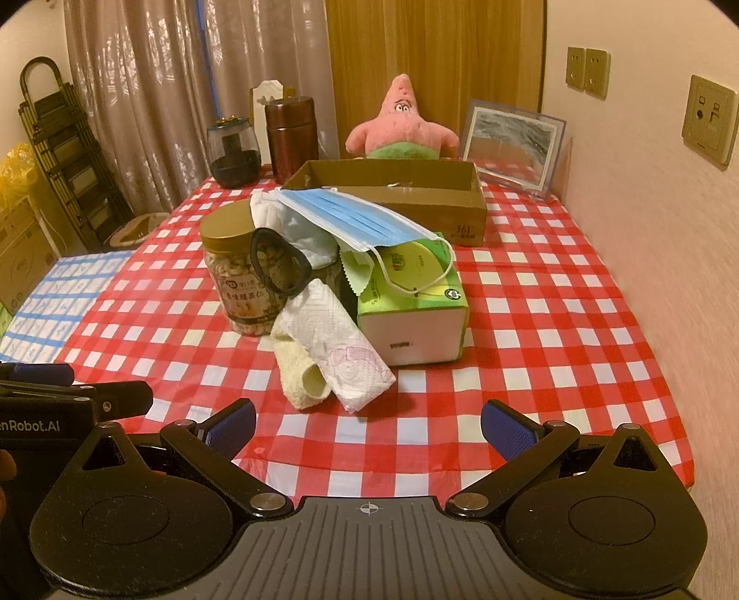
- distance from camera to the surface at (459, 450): 27.9 centimeters
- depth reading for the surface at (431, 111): 71.3 centimeters
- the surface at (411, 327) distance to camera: 30.9 centimeters
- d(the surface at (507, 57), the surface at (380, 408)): 80.4 centimeters
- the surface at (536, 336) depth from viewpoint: 36.7 centimeters
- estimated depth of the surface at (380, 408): 31.8 centimeters
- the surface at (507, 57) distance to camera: 58.2 centimeters
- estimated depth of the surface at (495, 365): 34.4 centimeters
